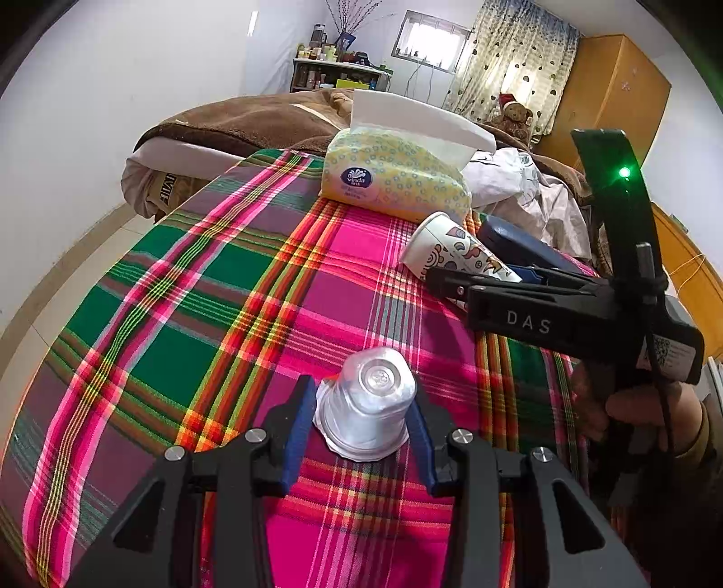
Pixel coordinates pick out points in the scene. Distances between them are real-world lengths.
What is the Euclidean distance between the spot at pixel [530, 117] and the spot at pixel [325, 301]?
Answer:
2581 millimeters
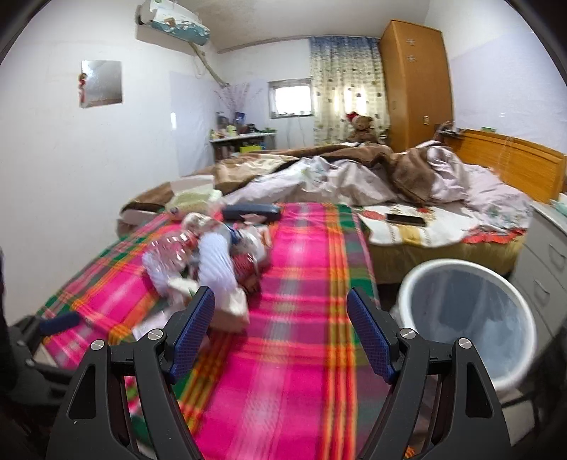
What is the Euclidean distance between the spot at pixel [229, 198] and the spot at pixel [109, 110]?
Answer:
1306 millimeters
